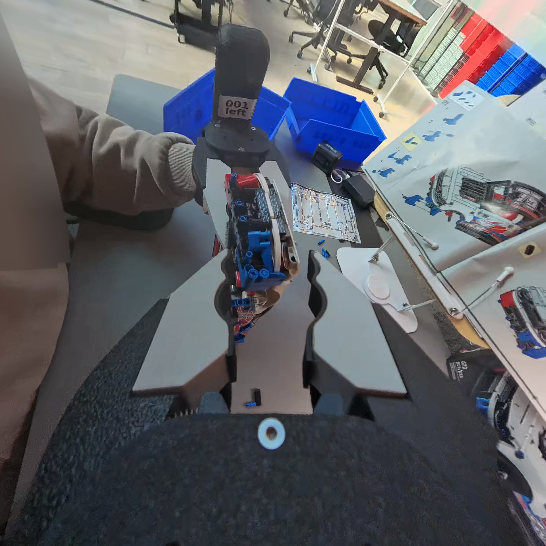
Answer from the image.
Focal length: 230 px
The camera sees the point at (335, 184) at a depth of 69.9cm.
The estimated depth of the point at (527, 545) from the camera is 33.4cm.
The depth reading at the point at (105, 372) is 6.6cm.
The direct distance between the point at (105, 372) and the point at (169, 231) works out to 42.9cm.
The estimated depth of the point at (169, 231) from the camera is 45.0cm.
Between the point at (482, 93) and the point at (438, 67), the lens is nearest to the point at (482, 93).
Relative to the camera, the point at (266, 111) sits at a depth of 65.8cm.
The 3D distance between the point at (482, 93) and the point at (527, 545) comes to 67.5cm.
